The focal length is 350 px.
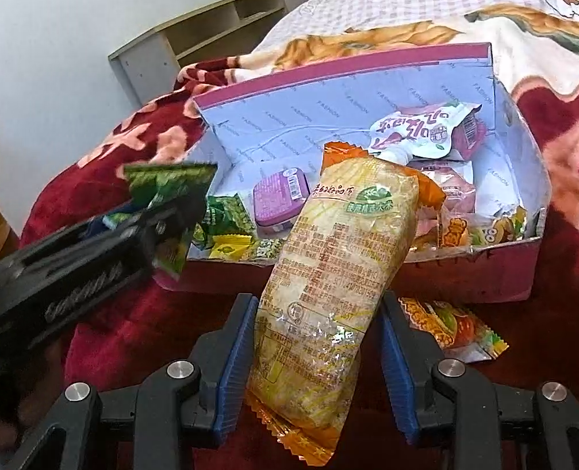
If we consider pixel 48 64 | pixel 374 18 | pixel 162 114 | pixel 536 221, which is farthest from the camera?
pixel 48 64

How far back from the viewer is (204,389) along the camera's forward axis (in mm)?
77

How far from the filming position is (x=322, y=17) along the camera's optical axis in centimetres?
89.6

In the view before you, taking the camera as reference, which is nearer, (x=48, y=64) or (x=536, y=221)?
(x=536, y=221)

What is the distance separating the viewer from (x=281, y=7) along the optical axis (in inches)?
74.33

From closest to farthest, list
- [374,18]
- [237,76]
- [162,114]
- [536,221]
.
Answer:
1. [536,221]
2. [162,114]
3. [237,76]
4. [374,18]

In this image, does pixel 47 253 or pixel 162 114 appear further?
pixel 162 114

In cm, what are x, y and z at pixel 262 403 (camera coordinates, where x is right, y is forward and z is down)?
(-1.0, 10.7, 5.6)

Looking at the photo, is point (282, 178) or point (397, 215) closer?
point (397, 215)

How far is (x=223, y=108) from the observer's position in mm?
319

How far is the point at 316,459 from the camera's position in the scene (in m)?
0.095

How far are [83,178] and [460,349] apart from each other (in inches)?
18.49

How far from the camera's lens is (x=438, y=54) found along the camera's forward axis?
8.62 inches

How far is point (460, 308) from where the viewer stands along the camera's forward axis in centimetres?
17.0

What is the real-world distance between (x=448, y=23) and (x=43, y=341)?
2.364 feet

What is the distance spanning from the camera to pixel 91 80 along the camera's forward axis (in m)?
1.322

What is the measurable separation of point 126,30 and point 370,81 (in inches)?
67.06

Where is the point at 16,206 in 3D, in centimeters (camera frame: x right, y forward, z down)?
(-111.1, 111.5, -9.0)

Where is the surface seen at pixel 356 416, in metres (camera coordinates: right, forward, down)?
(0.030, 0.149, 0.086)

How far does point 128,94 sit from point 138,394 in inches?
69.58

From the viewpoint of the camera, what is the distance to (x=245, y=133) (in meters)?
0.339

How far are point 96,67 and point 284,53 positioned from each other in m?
1.162

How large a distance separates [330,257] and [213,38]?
1717 millimetres
